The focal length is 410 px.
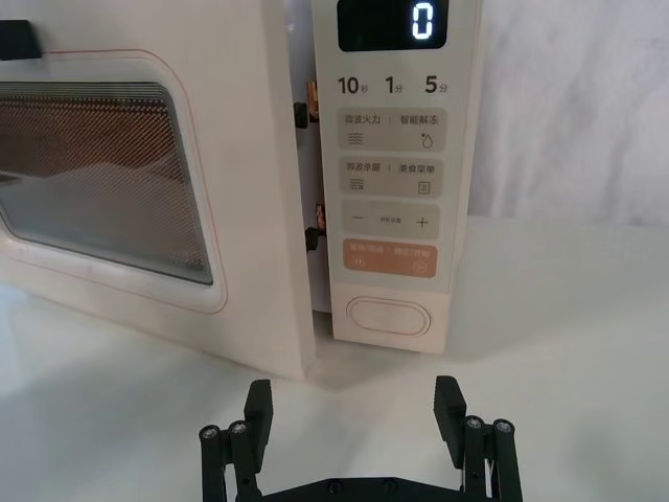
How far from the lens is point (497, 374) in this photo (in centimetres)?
28.5

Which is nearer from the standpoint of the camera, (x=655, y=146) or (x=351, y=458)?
(x=351, y=458)

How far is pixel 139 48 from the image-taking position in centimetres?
18.8

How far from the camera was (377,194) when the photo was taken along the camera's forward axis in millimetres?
238

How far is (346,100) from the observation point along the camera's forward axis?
21.8 cm

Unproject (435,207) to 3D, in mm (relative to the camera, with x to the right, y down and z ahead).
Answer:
(57, -26, 232)

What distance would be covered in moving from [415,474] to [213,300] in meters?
0.16

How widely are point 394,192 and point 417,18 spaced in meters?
0.09

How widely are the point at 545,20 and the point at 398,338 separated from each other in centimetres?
41.8

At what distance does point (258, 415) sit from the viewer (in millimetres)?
154

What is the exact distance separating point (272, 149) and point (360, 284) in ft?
0.39

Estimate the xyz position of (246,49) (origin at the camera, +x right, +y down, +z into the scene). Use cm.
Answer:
(-3.6, -8.4, 16.8)

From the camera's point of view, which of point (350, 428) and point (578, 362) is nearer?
point (350, 428)

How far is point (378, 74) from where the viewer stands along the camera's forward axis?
0.680 feet

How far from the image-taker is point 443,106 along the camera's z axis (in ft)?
0.68

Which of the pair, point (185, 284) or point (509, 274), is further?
point (509, 274)

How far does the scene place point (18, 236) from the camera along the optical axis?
1.126 ft
